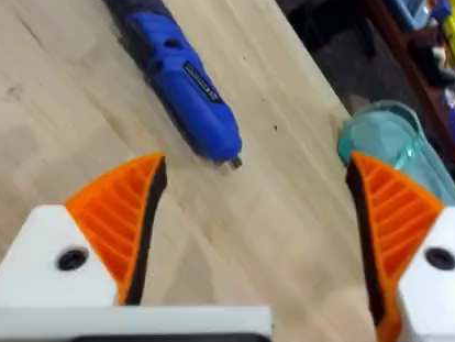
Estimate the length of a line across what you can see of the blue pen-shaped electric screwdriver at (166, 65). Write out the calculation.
Real size ≈ 2.8 cm
Endpoints: (146, 78), (193, 48)
Size in pixels = sqrt((193 - 146)^2 + (78 - 48)^2) = 56 px
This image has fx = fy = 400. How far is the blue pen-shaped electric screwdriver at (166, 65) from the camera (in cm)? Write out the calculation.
Distance from the camera = focal length * real size / size in pixels = 400 * 2.8 / 56 = 20.0 cm
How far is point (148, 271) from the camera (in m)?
0.231
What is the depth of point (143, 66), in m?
0.193
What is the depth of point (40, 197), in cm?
17.2
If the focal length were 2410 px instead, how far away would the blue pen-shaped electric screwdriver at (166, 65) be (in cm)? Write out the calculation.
Distance from the camera = focal length * real size / size in pixels = 2410 * 2.8 / 56 = 120.5 cm
